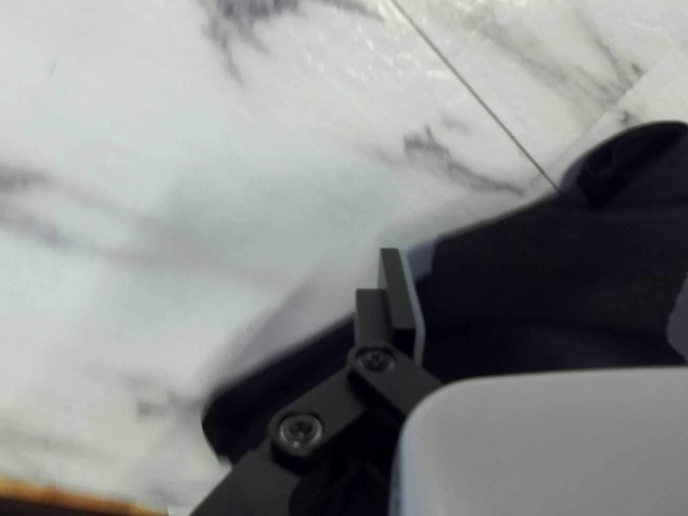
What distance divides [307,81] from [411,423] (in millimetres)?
138

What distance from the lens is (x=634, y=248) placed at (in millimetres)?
228

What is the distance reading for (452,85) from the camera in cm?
19.7

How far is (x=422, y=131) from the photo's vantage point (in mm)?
204

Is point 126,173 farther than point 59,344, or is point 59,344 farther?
point 59,344

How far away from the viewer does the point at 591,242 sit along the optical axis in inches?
8.96

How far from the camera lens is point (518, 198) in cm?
23.8

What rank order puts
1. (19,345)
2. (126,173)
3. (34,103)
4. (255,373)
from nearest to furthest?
(34,103), (126,173), (19,345), (255,373)

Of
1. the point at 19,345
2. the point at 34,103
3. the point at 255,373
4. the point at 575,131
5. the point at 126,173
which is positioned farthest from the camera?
the point at 255,373

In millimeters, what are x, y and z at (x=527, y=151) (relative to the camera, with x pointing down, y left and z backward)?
(-47, -81, -225)

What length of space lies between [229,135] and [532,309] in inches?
6.21

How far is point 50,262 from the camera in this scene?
0.617ft

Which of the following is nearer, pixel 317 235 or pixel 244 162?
pixel 244 162

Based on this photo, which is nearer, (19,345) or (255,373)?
(19,345)

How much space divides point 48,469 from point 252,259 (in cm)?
15.4

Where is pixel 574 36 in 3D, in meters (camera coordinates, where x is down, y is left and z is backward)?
(-0.087, -0.090, -0.201)

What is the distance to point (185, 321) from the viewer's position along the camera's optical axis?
0.726 feet

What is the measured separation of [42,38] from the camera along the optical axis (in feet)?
0.493

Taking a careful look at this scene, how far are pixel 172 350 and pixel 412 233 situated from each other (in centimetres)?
12.2

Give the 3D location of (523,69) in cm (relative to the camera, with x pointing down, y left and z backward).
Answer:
(-7.5, -7.1, -20.2)

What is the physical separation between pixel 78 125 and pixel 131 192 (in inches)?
1.12

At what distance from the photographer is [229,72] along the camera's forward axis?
6.73 inches

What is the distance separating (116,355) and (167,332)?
2.4cm
